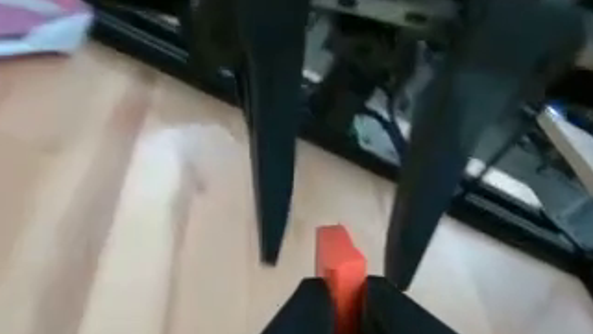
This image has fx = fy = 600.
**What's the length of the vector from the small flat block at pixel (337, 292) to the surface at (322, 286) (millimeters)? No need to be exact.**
3mm

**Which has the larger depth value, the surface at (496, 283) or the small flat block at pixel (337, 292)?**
the surface at (496, 283)

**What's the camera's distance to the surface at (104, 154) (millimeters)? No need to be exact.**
412mm

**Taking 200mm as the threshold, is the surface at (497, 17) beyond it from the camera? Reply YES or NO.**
NO

